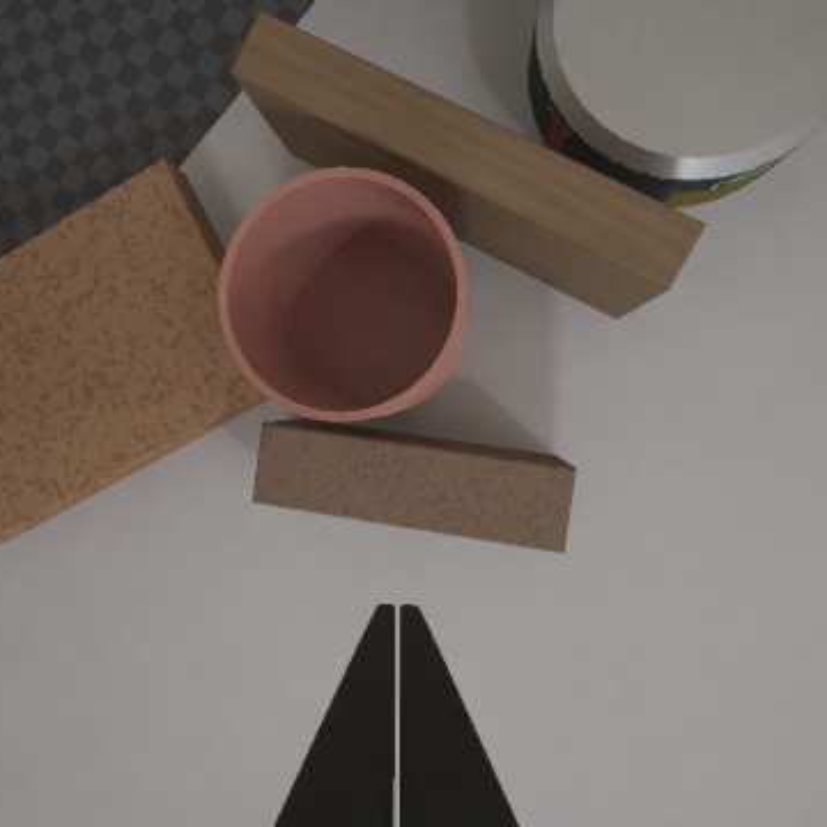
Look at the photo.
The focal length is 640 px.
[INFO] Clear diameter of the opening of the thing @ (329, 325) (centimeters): 6
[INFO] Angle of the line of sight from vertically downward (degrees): 5
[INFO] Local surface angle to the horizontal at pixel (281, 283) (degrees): 89
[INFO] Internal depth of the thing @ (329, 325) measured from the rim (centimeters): 6
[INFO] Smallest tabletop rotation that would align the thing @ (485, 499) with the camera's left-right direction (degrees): 8
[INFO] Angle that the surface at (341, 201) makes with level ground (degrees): 90
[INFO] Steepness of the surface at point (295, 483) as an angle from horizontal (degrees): 0
